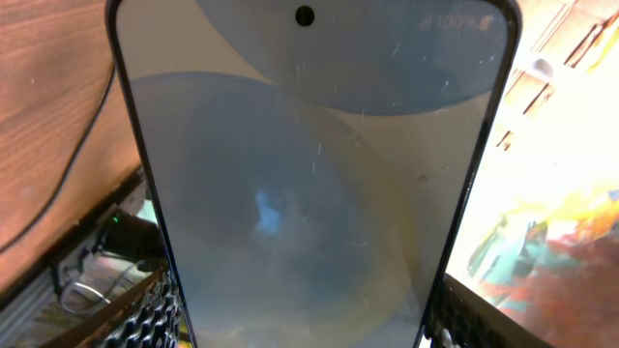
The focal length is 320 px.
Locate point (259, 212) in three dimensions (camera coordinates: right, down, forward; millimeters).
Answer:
(-12, 9, 75)

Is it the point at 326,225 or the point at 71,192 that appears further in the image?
the point at 71,192

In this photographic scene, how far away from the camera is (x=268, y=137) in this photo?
0.218 ft

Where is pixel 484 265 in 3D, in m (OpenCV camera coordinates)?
(0.681, 0.356, 1.224)

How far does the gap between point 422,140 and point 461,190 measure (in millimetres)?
16

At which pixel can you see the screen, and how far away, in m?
(309,193), 0.072 m

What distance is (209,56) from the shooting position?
0.060m

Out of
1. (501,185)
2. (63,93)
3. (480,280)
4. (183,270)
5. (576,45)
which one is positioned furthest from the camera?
(480,280)

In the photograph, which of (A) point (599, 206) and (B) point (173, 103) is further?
(A) point (599, 206)

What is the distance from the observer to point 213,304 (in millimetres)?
90

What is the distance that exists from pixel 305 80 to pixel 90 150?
44.8cm

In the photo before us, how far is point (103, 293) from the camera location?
0.463 metres

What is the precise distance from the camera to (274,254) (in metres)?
0.080

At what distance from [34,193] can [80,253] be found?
11.8 cm

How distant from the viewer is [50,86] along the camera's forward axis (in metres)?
0.305

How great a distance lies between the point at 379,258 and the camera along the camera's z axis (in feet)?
0.258

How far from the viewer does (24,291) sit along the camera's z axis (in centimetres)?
35.2
